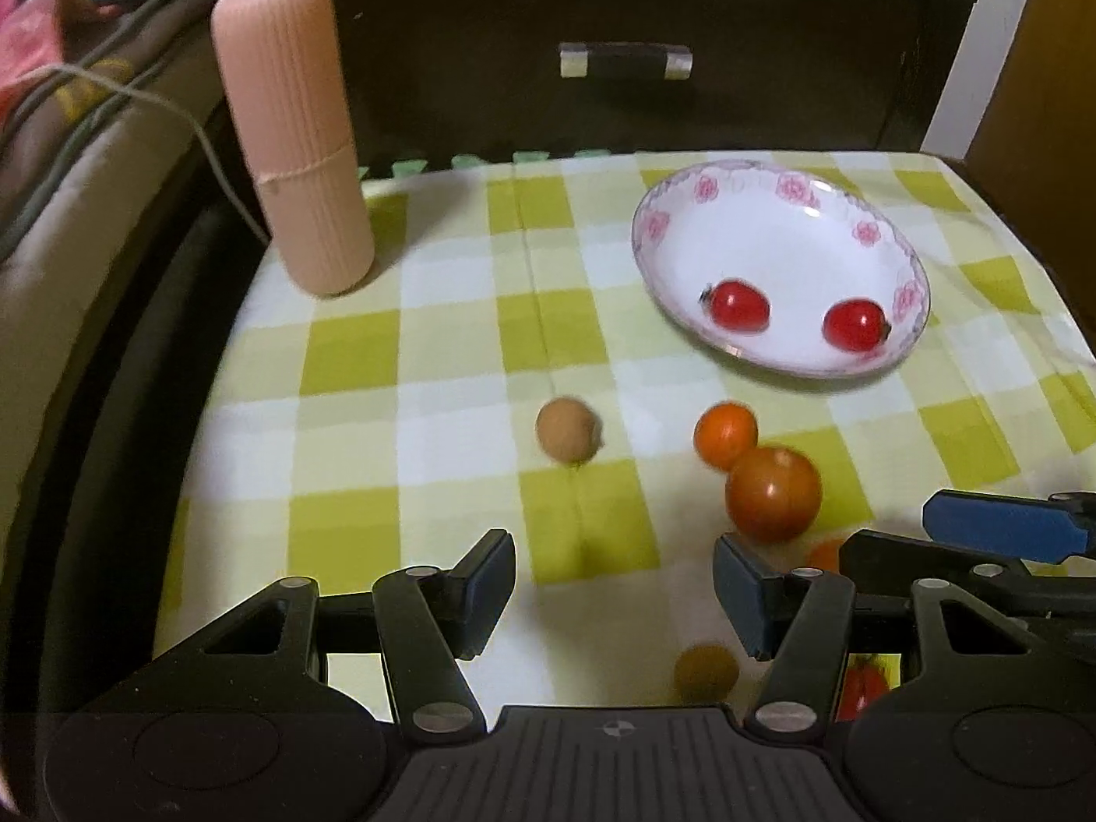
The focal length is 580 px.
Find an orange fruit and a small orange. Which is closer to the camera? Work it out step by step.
Orange fruit: at (773, 483), depth ≈ 23.4 cm
Small orange: at (725, 430), depth ≈ 25.8 cm
Compare the depths: 23.4 < 25.8
Closer to the camera: orange fruit
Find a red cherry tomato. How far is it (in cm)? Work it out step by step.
Location: (734, 304)
Edges: (704, 292), (768, 319)
Size in pixels = √((768 − 704)² + (319 − 292)²) = 69 px
True size ≈ 3.8 cm
Distance from the camera = focal length × true size / size in pixels = 580 × 3.8 / 69 = 31.9 cm
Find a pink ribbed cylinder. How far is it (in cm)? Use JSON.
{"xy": [275, 33], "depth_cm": 17.7}
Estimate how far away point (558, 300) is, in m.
0.328
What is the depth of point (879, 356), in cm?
28.5
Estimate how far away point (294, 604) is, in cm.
8.2
